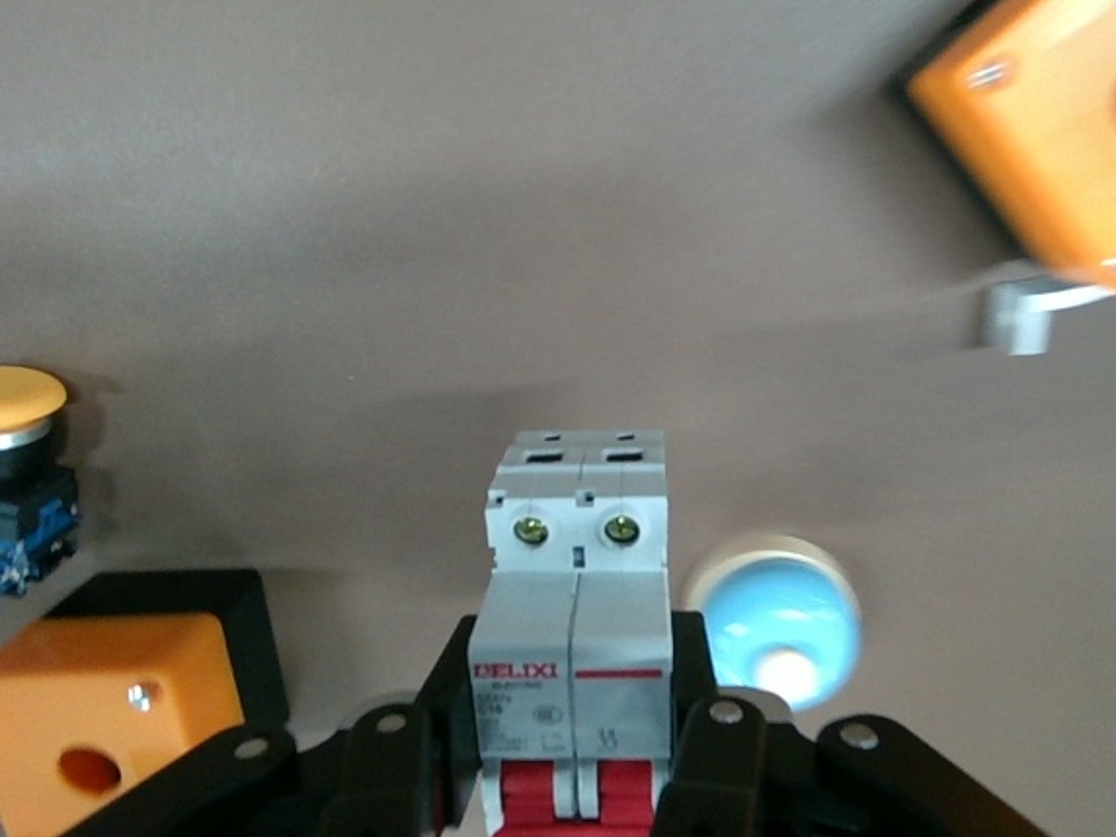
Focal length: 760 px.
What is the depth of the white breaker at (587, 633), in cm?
13.6
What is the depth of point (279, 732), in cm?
11.3
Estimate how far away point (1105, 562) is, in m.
0.299
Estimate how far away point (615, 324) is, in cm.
27.4
